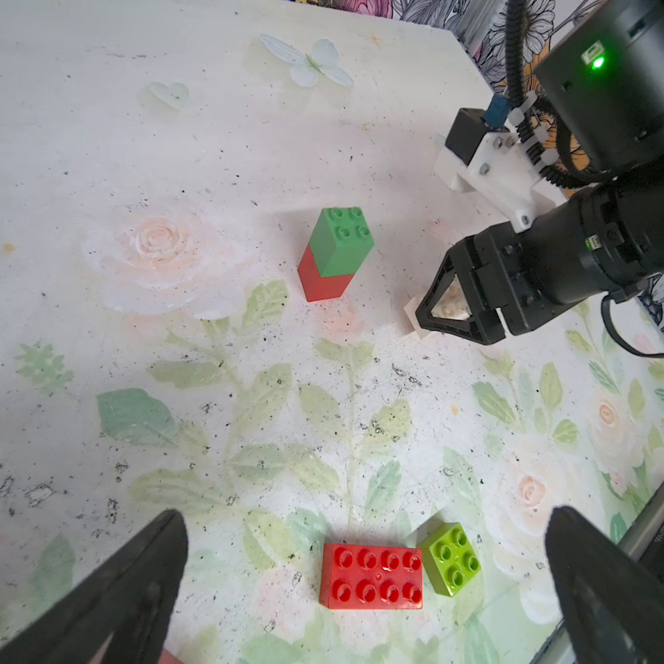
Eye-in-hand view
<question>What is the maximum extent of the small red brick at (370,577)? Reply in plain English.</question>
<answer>Judging from the image, the small red brick at (370,577) is about 2.6 inches long.</answer>
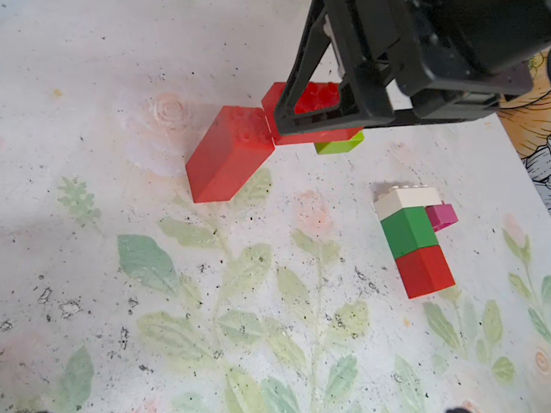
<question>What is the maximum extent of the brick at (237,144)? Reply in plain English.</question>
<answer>Judging from the image, the brick at (237,144) is about 3.3 inches long.</answer>
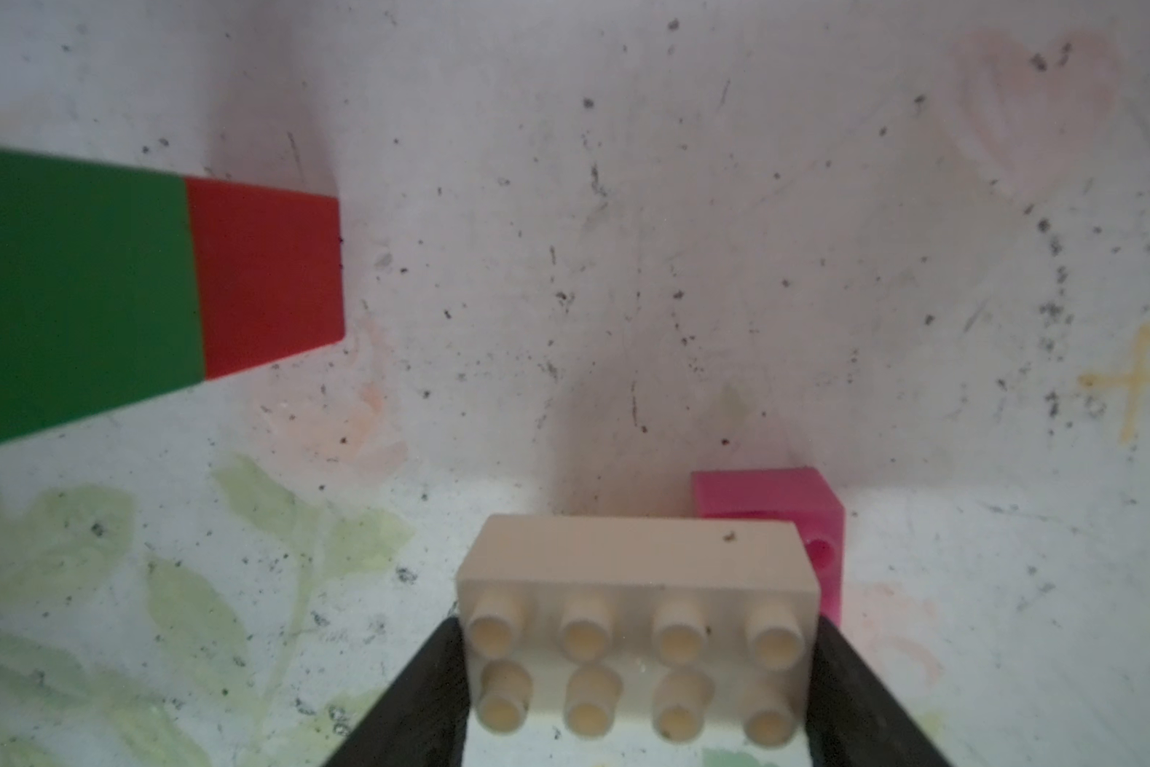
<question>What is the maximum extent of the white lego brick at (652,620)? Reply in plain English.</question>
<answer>Judging from the image, the white lego brick at (652,620) is about 2.4 inches long.</answer>
